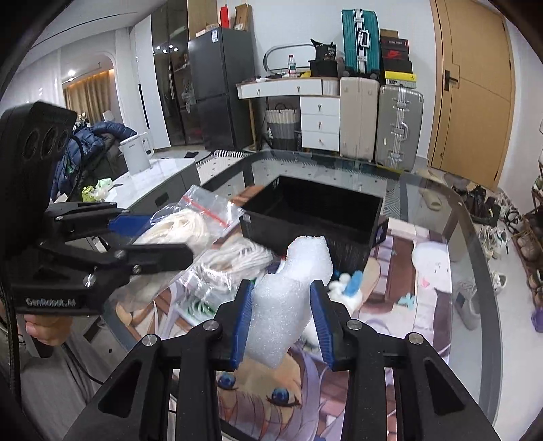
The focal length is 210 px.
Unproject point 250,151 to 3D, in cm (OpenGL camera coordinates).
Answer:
(-30.9, 84.4, -198.6)

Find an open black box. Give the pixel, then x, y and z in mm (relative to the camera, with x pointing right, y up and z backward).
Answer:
(339, 244), at (63, -10, -219)

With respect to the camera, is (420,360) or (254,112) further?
(254,112)

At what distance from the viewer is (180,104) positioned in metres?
2.031

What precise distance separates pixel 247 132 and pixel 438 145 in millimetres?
1985

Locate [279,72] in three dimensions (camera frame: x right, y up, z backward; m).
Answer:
(-0.017, 1.671, -1.658)

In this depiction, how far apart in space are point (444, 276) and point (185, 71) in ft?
9.276

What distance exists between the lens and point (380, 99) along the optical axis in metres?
1.162

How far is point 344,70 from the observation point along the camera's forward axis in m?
1.202

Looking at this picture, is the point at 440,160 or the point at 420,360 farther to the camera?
the point at 440,160

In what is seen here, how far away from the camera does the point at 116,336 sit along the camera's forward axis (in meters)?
0.194

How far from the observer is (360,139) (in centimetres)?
145.4

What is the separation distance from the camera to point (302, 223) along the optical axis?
0.352m

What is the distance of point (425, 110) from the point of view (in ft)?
4.354

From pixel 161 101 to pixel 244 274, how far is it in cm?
312.7

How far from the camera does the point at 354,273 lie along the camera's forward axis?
0.759 ft

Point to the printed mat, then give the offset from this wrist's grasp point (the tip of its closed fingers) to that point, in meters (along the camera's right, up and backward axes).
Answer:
(390, 305), offset (0.135, -0.052, -0.095)

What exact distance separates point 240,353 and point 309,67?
210.3 cm

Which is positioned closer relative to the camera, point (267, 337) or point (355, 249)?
point (267, 337)
